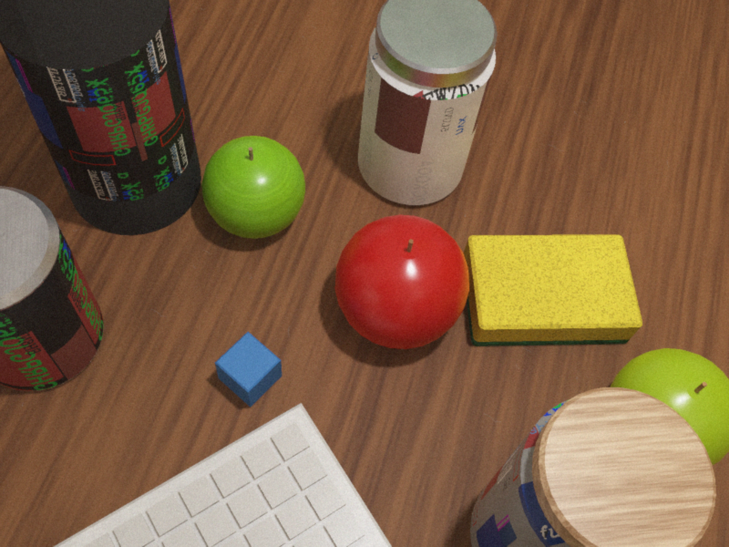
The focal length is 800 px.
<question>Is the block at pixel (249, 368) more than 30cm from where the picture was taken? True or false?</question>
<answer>true</answer>
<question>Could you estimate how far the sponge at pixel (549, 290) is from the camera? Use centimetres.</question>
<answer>49.6cm</answer>
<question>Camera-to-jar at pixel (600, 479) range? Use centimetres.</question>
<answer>32.4cm</answer>
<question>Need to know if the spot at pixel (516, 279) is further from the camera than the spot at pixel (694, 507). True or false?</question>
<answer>true</answer>
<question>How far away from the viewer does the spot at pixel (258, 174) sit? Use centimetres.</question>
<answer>48.6cm</answer>
